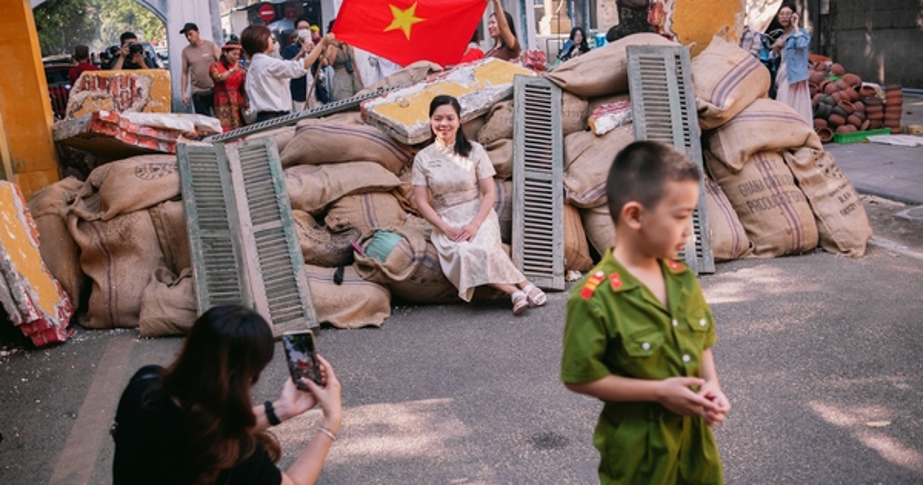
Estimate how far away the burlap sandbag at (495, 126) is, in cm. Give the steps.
Endpoints: (513, 100), (485, 146)
Real span ≈ 40.0 cm
Span in pixels = sqrt((513 - 485)^2 + (146 - 100)^2) = 54 px
Focal length ≈ 920 px
Distance = focal length * real span / span in pixels = 920 * 40.0 / 54 = 681.5 cm
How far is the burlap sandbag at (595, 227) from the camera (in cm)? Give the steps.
Endpoints: (591, 208), (603, 254)
Real span ≈ 33.0 cm
Span in pixels = sqrt((603 - 591)^2 + (254 - 208)^2) = 48 px
Distance = focal length * real span / span in pixels = 920 * 33.0 / 48 = 632.5 cm
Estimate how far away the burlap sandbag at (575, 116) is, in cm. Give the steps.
Endpoints: (566, 91), (566, 135)
Real span ≈ 33.1 cm
Span in pixels = 135 - 91 = 44 px
Distance = focal length * real span / span in pixels = 920 * 33.1 / 44 = 692.1 cm
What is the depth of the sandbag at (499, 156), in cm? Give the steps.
Endpoints: (503, 138), (503, 179)
Real span ≈ 29.0 cm
Span in pixels = 179 - 138 = 41 px
Distance = focal length * real span / span in pixels = 920 * 29.0 / 41 = 650.7 cm
